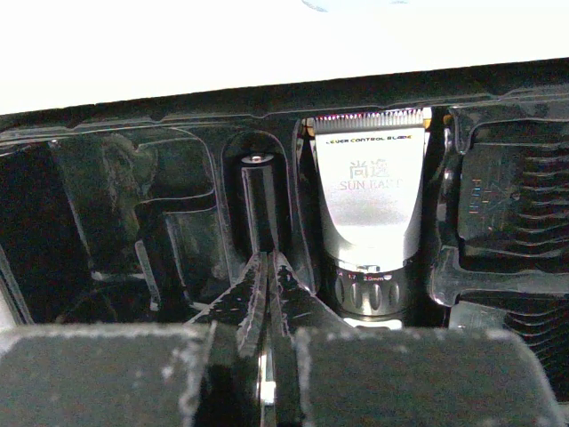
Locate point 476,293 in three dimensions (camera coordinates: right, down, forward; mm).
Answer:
(71, 30, 144)

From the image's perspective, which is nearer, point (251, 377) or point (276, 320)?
point (251, 377)

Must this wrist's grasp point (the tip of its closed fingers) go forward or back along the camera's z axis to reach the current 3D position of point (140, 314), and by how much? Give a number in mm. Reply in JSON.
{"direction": "forward", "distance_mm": 43}

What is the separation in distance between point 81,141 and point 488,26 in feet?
0.561

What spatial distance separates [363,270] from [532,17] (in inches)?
3.60

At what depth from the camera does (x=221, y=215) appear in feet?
0.466

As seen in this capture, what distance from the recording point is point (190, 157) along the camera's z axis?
0.586 ft

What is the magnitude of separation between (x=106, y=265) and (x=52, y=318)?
1.45 inches

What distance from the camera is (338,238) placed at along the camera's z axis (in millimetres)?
145

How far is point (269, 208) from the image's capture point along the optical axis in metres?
0.141

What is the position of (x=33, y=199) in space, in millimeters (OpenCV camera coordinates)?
(-117, -6, 172)

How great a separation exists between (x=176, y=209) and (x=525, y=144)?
14.4 cm

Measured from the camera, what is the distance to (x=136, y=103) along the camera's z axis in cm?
12.9

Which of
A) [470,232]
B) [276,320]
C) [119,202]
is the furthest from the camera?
[119,202]

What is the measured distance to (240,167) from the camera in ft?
0.446

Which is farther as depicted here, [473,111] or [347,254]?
[347,254]

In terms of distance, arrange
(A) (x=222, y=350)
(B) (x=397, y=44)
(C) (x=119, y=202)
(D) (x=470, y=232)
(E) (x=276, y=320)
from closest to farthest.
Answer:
1. (A) (x=222, y=350)
2. (E) (x=276, y=320)
3. (B) (x=397, y=44)
4. (D) (x=470, y=232)
5. (C) (x=119, y=202)

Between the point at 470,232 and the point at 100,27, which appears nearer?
the point at 100,27

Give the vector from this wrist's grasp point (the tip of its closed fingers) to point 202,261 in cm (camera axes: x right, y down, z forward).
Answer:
(-3.5, 0.6, 4.1)

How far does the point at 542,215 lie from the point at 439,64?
0.062 m

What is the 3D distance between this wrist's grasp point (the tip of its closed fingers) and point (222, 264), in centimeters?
4.8

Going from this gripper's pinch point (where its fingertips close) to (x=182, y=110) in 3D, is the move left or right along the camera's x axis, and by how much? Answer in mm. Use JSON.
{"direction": "left", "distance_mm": 27}

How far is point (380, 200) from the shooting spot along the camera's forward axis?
0.456ft

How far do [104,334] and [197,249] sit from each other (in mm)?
158

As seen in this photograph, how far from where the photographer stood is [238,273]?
150 mm

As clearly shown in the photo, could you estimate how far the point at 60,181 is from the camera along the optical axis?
0.186 m

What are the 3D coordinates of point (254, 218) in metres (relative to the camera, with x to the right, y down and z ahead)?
(-0.011, 0.002, 0.143)
